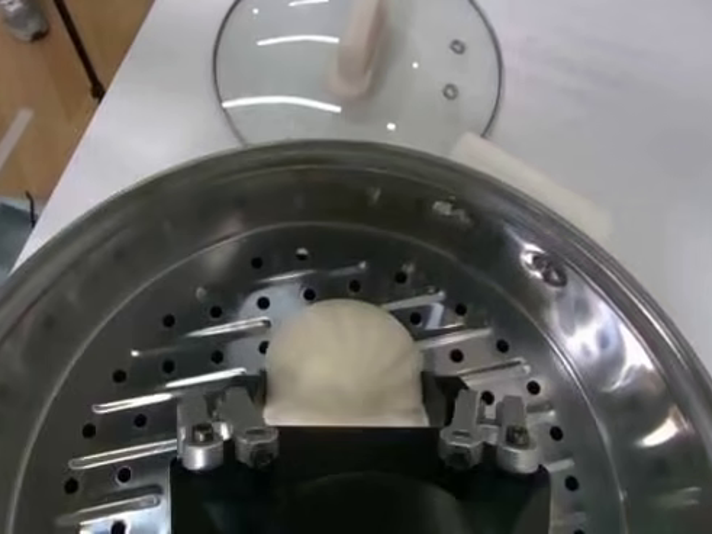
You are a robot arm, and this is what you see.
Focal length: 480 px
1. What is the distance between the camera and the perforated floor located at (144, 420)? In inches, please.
9.1 in
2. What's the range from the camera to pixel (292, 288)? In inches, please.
9.9 in
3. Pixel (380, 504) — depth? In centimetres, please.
12.7 cm
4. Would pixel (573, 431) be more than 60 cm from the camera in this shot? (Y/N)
N
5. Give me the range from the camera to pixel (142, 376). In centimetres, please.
23.2 cm
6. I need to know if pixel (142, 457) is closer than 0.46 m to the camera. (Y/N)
Y
